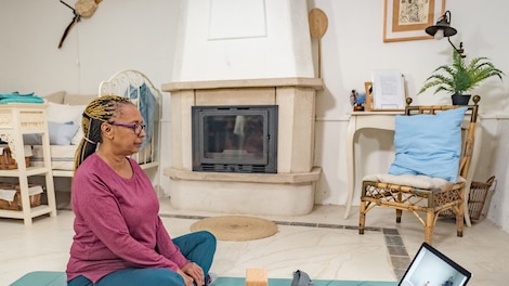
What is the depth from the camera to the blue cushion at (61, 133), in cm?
384.2
